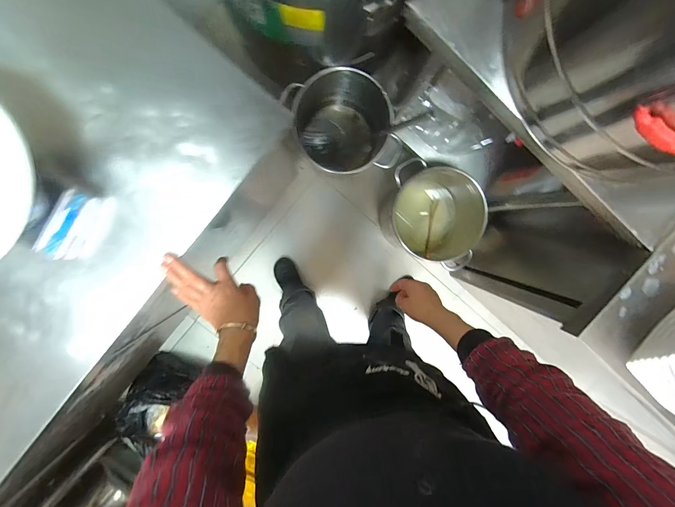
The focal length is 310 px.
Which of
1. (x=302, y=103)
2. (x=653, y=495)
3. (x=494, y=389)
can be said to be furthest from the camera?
(x=302, y=103)

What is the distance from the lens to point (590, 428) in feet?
0.896

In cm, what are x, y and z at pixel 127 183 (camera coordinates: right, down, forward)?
(-31.9, -10.7, 46.4)

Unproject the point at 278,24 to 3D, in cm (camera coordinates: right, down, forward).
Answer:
(-13.9, -53.7, 71.7)

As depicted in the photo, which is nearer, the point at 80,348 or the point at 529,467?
the point at 529,467

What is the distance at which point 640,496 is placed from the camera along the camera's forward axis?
0.703 feet

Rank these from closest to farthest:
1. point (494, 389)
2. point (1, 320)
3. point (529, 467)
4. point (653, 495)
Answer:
1. point (653, 495)
2. point (529, 467)
3. point (494, 389)
4. point (1, 320)

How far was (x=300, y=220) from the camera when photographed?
1.356 m

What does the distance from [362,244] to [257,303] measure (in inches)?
35.47

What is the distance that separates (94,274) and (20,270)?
0.298 ft

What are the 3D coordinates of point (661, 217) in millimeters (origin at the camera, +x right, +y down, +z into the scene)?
(579, -64, 546)

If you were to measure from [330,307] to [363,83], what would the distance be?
87.6cm

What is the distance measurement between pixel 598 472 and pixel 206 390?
1.268 feet

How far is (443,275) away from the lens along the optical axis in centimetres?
136.8

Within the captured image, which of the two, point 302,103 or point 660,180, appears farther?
point 302,103

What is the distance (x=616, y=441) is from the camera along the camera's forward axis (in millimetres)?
257

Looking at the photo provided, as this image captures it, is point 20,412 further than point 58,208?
Yes

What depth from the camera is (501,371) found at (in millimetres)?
374

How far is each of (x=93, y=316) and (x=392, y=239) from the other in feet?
3.575

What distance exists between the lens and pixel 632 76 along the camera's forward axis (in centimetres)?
39.5

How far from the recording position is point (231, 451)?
0.334 metres

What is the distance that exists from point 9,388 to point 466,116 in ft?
4.341

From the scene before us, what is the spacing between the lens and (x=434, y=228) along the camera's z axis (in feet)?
4.236
